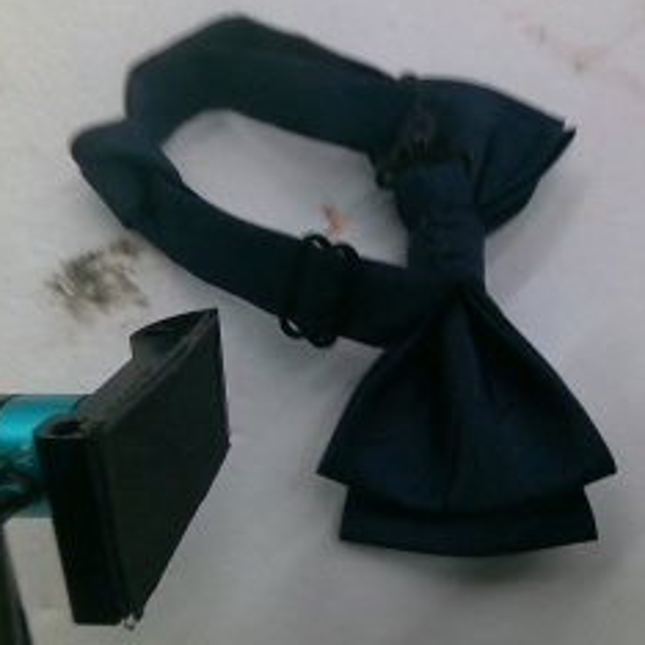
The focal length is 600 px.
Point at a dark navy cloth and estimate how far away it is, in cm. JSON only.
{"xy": [467, 453], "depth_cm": 11.6}
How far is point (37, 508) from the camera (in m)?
0.072
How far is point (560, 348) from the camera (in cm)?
14.1
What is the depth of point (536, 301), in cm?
14.6
